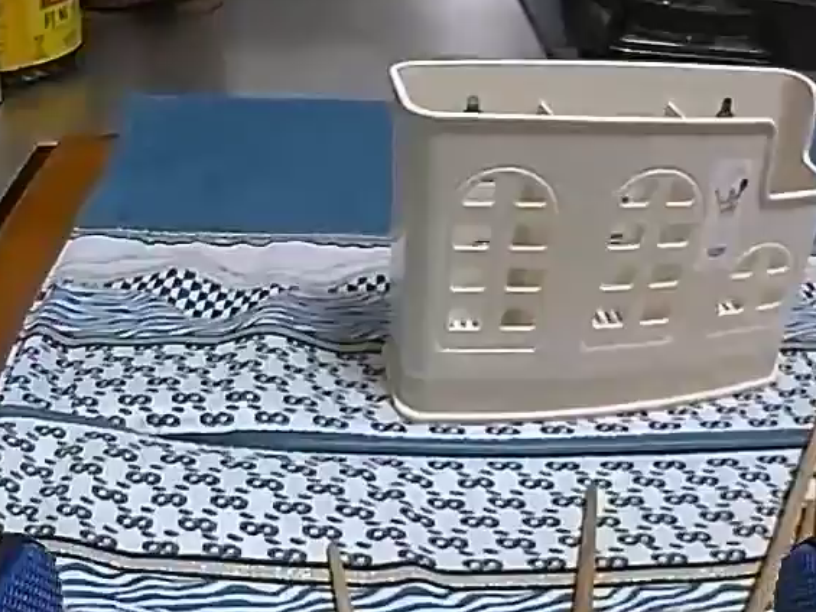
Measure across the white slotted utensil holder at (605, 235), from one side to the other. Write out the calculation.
Real span ≈ 15.5 cm
Opposite edges: (609, 62), (609, 410)
Span in the image = 410 − 62 = 348 px
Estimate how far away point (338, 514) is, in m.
0.343
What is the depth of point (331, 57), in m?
0.809
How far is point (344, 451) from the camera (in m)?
0.375
